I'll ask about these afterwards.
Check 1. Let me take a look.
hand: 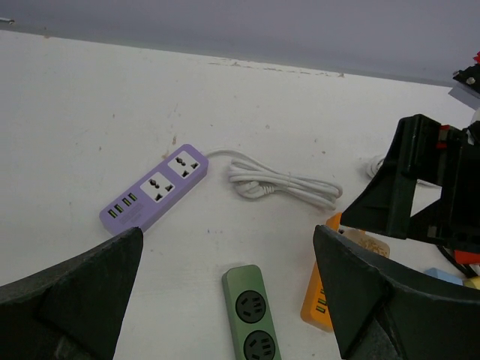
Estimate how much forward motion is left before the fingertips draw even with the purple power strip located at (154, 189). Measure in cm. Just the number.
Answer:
16.8
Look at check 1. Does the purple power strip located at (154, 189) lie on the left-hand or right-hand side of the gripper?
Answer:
left
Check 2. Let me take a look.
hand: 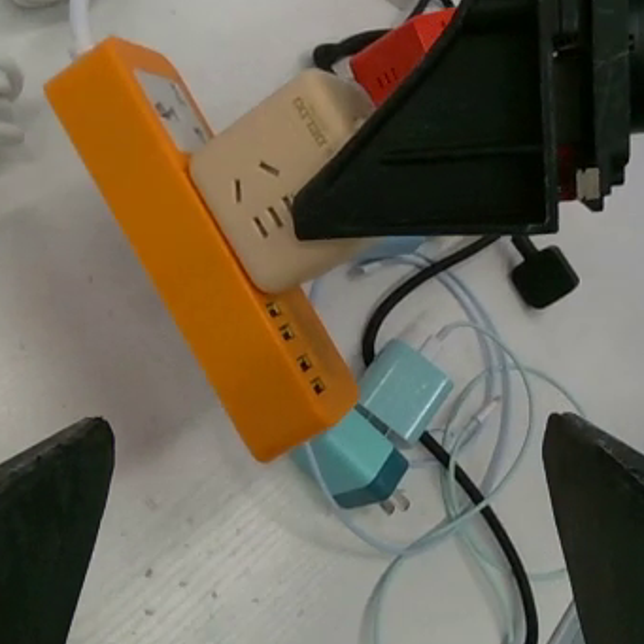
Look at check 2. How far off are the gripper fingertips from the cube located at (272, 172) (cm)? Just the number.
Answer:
11.3
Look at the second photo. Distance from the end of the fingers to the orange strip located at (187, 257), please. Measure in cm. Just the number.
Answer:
12.0
